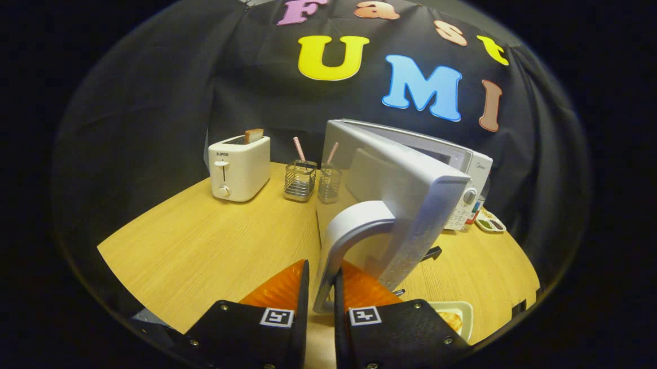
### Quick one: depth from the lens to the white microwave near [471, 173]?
335 mm

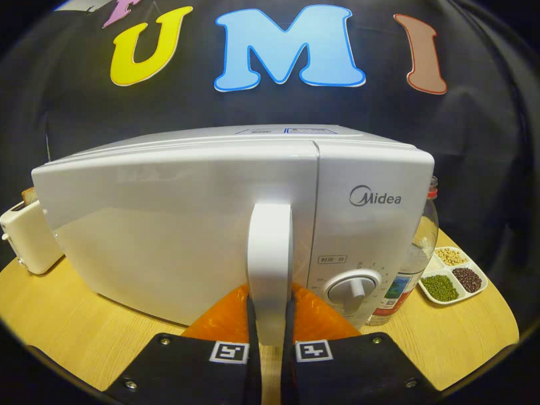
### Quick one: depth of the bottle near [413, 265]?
160 mm

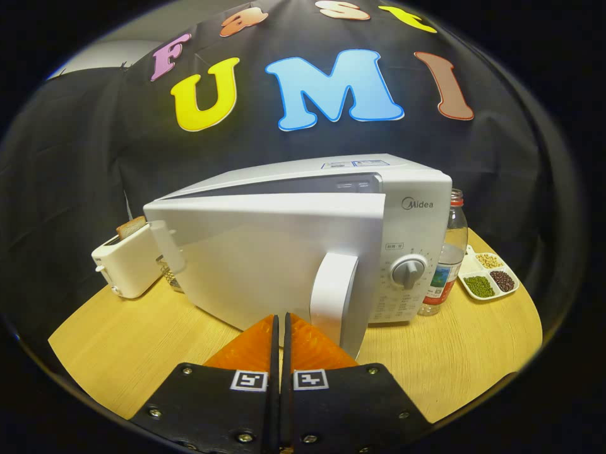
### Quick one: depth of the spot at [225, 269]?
191 mm

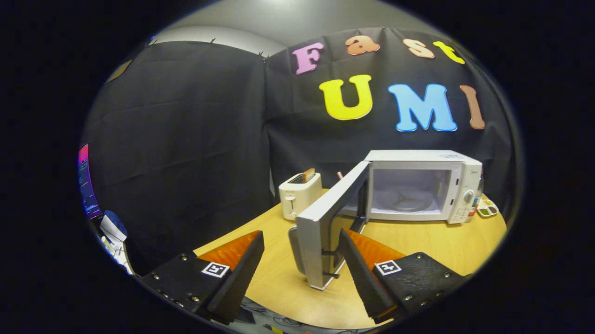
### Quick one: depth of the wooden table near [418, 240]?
294 mm

